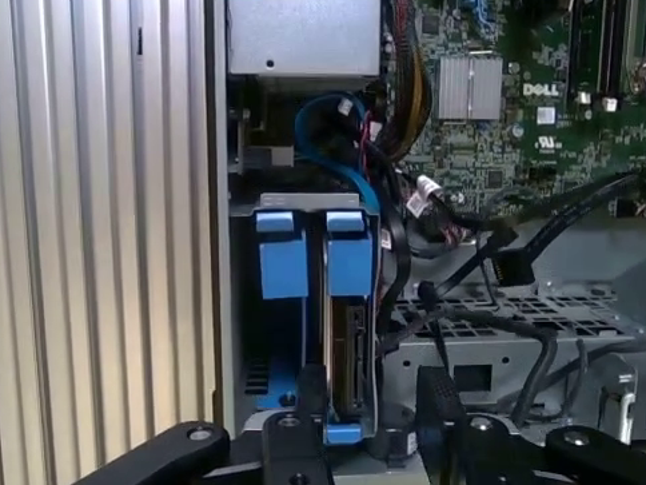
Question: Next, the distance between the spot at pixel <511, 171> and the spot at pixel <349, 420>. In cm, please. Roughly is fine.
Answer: It comes to 22 cm.

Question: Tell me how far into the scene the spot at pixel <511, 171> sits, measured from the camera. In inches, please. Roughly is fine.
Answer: Estimated at 15 in.

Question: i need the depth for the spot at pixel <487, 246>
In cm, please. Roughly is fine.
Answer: It's roughly 36 cm from the lens.

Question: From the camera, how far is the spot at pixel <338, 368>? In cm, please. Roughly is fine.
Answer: Approximately 26 cm.

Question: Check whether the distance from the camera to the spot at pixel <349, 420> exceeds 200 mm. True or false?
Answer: true

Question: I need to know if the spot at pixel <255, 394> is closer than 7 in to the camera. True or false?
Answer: false

